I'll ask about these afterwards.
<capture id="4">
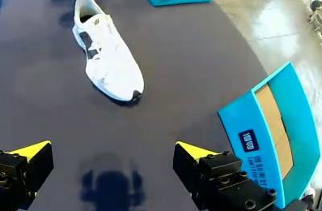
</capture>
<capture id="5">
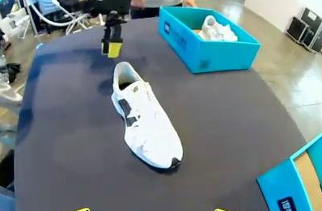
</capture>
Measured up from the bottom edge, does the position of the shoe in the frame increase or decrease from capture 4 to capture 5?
Decrease.
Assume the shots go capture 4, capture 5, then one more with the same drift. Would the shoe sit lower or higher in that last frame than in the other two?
Lower.
